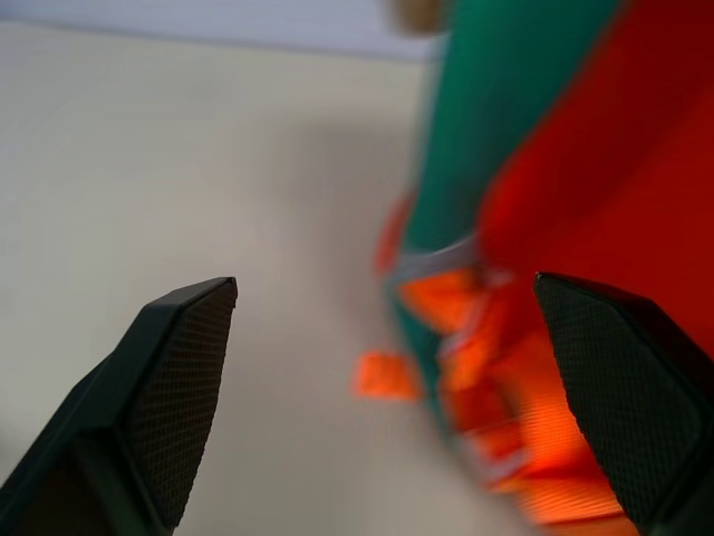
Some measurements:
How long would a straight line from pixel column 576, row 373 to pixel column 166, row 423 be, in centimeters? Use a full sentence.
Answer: The straight-line distance between pixel column 576, row 373 and pixel column 166, row 423 is 7.6cm.
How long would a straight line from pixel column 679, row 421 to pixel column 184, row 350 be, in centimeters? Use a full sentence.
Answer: The straight-line distance between pixel column 679, row 421 and pixel column 184, row 350 is 7.4cm.
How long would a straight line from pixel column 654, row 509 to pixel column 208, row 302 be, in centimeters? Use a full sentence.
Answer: The straight-line distance between pixel column 654, row 509 and pixel column 208, row 302 is 8.1cm.
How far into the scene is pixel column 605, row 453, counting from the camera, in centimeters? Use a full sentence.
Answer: In camera coordinates, pixel column 605, row 453 has a depth of 7.7cm.
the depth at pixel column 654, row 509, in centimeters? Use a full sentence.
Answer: The range from the camera to pixel column 654, row 509 is 6.5cm.
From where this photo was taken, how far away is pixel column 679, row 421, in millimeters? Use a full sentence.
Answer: Relative to the camera, pixel column 679, row 421 sits at a depth of 60mm.
